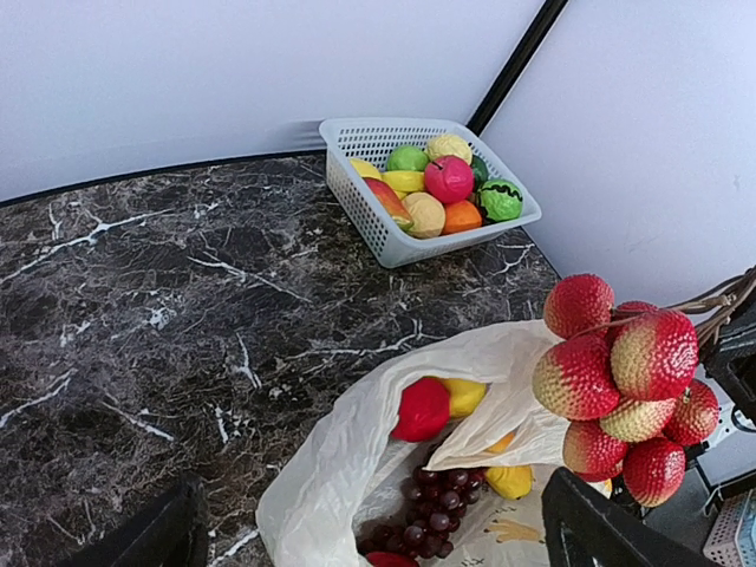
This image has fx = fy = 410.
Input: If someone said the red fruit at pixel column 573, row 384 is farther from the camera than the yellow fruit at pixel column 510, row 481, would they be wrong or right?
Output: wrong
Input: If you cut the picture in two and binned the half with the yellow fruit at pixel column 510, row 481, which half, left or right, did you bin?
Output: right
Input: Suppose someone pokes the red fruit at pixel column 573, row 384 so it slides right in the picture; does it go away from the centre or toward the centre of the frame?
Output: away from the centre
